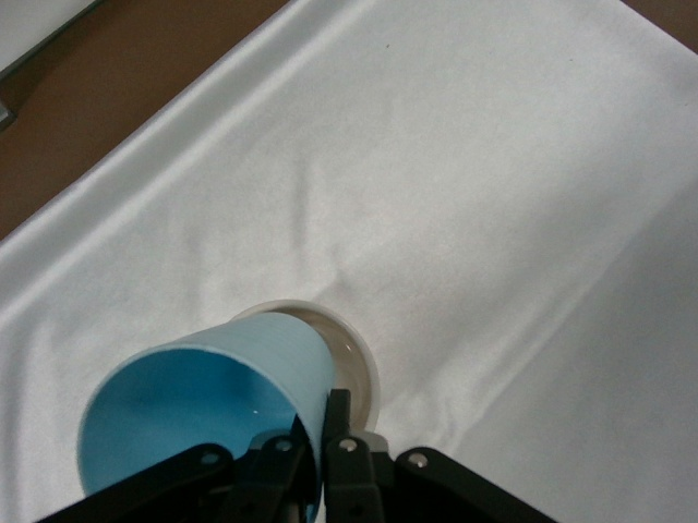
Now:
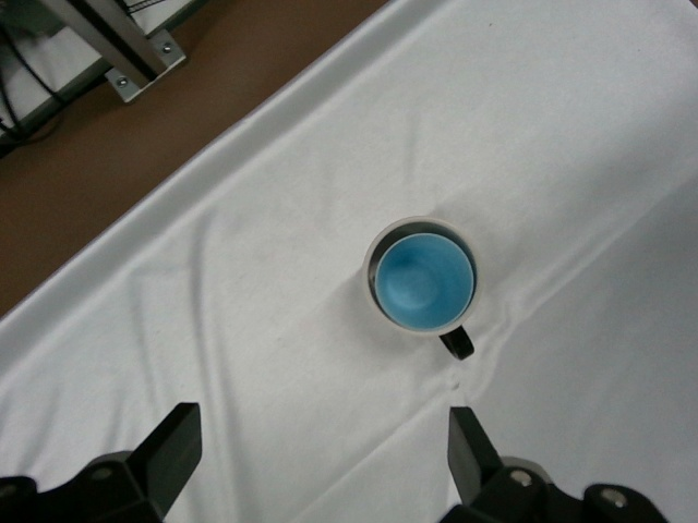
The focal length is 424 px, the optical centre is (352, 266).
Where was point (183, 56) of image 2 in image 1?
[8, 113]
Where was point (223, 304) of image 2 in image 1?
[49, 439]
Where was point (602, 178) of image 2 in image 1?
[553, 215]
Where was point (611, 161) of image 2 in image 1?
[561, 194]
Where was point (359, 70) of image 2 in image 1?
[227, 111]
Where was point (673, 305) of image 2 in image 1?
[679, 380]
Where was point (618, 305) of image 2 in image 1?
[604, 387]
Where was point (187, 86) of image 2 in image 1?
[12, 150]
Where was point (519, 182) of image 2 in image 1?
[446, 231]
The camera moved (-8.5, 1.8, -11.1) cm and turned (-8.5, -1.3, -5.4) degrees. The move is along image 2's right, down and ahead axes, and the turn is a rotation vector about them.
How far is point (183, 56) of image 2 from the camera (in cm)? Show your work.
Match in image 1: (8, 113)
Lens distortion: small
Without the rotation = (8, 113) rotated by (8.5, 1.3, 5.4) degrees = (19, 7)
Shift in x = 19 - 183 = -164 px
Pixels from centre = 19 - 352 = -333 px
Depth = (focal length · move right - pixels from centre · move ahead) / shift = (424 · (-8.5) - (-333) · (-11.1)) / (-164) = (-3604 - 3696.3) / (-164) = -7300.3 / (-164) = 44.5 cm
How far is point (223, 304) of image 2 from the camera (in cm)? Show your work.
Match in image 1: (49, 439)
Lens distortion: small
Without the rotation = (49, 439) rotated by (8.5, 1.3, 5.4) degrees = (64, 341)
Shift in x = 64 - 223 = -159 px
Pixels from centre = 64 - 352 = -288 px
Depth = (focal length · move right - pixels from centre · move ahead) / shift = (424 · (-8.5) - (-288) · (-11.1)) / (-159) = (-3604 - 3196.8) / (-159) = -6800.8 / (-159) = 42.8 cm
